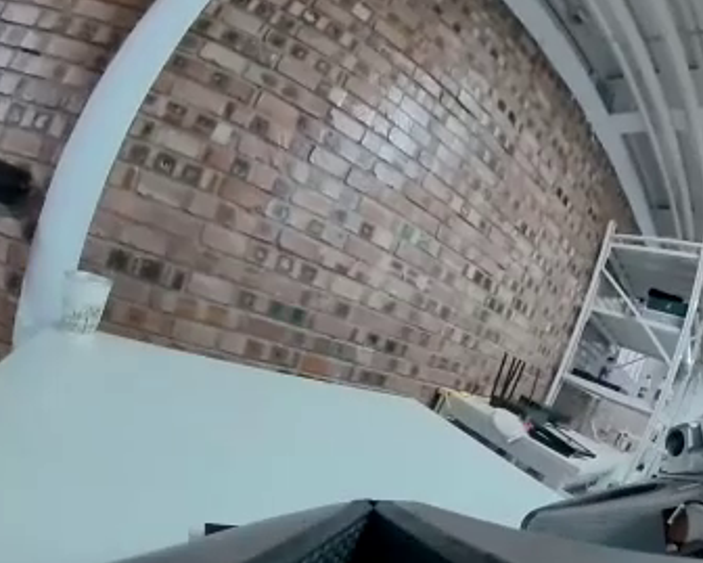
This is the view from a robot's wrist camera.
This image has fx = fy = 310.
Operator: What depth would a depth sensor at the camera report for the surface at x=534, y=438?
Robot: Around 0.80 m.
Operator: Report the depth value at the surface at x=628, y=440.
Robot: Around 1.85 m.
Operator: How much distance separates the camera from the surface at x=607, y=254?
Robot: Around 1.63 m.
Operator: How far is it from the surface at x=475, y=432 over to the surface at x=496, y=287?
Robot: Around 0.61 m.
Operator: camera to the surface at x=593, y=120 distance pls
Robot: Around 1.53 m.
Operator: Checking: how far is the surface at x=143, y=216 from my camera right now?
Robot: Around 0.68 m.
